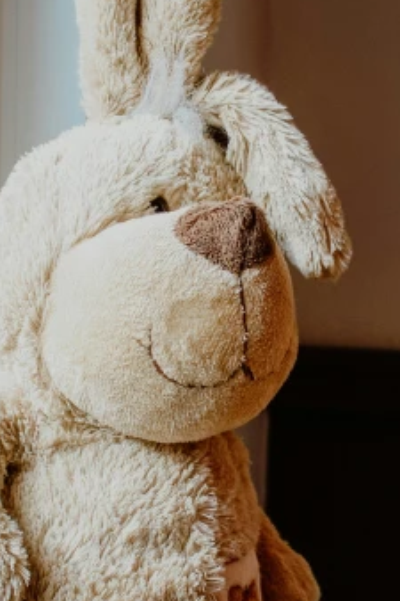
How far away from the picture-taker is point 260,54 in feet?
3.87

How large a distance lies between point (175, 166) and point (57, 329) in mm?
94

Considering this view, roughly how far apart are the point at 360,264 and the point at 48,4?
55 cm

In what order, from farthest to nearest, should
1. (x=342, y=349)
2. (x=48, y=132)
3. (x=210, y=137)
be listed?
(x=342, y=349)
(x=48, y=132)
(x=210, y=137)

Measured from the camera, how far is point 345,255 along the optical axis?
1.87ft

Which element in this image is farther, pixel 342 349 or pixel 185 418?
pixel 342 349

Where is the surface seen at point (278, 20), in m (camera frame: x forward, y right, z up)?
(1.19, 0.08, 0.29)

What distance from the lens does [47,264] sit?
0.55 meters

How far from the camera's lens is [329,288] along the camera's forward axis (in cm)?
120

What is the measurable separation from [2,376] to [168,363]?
103 mm

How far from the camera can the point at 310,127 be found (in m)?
1.20

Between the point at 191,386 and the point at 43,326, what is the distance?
0.08 metres

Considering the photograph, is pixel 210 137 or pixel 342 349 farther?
pixel 342 349

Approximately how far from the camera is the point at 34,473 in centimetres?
56

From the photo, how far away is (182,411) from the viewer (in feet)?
1.71

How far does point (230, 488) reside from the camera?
0.59m

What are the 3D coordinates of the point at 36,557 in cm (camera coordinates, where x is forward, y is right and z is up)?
(54, -7, -12)

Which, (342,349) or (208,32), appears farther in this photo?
(342,349)

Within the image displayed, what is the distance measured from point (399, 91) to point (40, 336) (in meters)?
0.71

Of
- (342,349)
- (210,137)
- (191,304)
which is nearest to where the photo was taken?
(191,304)

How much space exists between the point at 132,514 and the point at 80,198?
0.48 feet

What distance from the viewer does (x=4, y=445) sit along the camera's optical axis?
0.55m

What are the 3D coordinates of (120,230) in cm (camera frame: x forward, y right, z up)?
(53, -4, 3)
